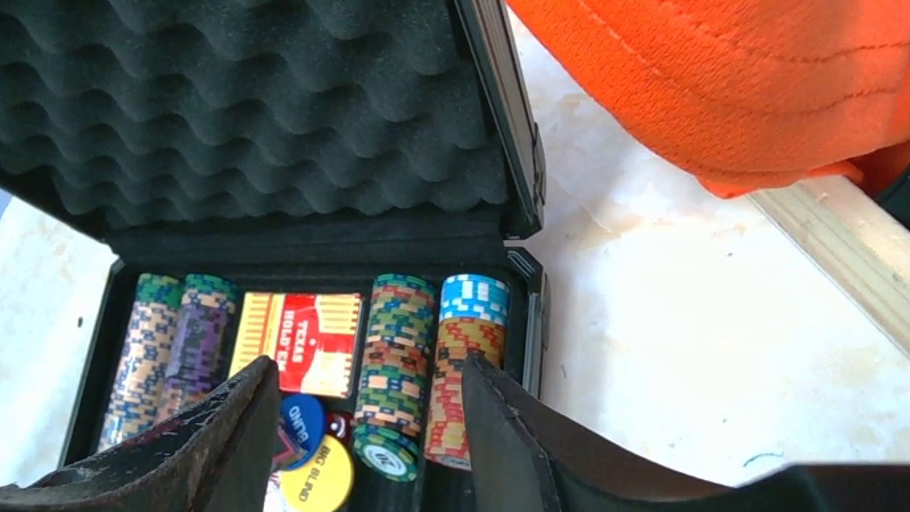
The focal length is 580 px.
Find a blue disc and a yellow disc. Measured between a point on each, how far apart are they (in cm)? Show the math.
Blue disc: pixel (304, 414), depth: about 35.1 cm
Yellow disc: pixel (316, 484), depth: about 33.7 cm
Difference in the image plane: about 4.0 cm
Depth difference = 35.1 - 33.7 = 1.4 cm
Straight-line distance = sqrt(difference in the image plane^2 + depth difference^2) = sqrt(4.0^2 + 1.4^2) = 4.2 cm
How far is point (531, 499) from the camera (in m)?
0.08
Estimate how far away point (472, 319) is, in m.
0.32
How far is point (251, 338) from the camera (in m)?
0.39
